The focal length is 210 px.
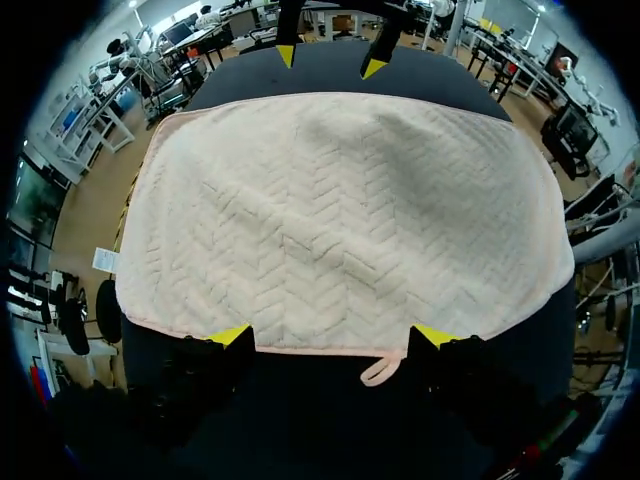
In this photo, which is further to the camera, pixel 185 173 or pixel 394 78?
pixel 394 78

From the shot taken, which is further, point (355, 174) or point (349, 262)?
point (355, 174)

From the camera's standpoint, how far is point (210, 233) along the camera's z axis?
7.46 inches

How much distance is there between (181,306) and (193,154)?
0.641ft

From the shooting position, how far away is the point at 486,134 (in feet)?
0.75

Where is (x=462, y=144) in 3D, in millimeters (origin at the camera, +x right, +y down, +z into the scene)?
(181, -139, 219)

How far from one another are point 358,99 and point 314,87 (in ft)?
0.26

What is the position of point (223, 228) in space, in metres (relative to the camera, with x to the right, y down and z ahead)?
(-0.103, -0.019, 0.191)

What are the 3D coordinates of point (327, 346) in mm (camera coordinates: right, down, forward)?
(0, 81, 160)

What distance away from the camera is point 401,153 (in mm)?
212

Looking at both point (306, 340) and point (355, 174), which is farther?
point (355, 174)

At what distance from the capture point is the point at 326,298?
0.17 m

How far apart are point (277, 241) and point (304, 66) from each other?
0.35m

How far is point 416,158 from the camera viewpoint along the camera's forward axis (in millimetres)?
210

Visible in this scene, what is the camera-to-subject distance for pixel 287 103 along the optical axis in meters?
0.24

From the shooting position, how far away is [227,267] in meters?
0.18

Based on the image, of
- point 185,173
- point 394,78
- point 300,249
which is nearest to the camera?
point 300,249

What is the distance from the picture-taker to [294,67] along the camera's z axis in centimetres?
29.0

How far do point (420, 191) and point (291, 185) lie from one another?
13.1 cm

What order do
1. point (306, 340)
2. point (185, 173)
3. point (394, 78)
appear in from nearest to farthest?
point (306, 340), point (185, 173), point (394, 78)

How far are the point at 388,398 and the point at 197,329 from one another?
0.18m

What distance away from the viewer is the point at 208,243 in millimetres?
186

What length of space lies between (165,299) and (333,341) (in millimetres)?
175
